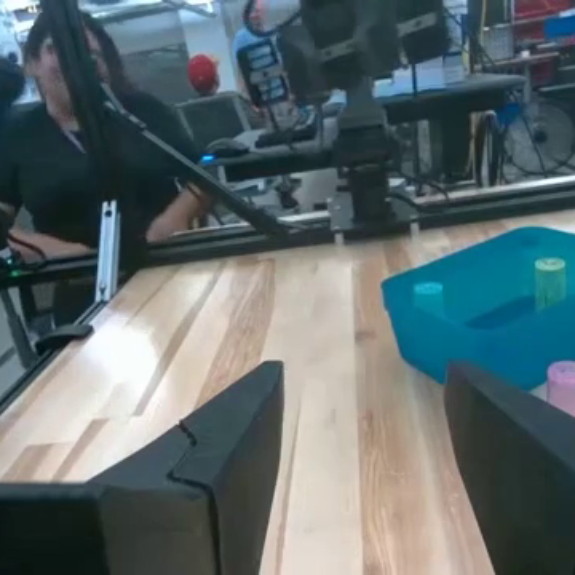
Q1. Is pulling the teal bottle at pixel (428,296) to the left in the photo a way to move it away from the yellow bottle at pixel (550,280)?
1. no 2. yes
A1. 2

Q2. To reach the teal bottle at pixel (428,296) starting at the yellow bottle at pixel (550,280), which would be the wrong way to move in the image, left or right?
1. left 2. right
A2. 2

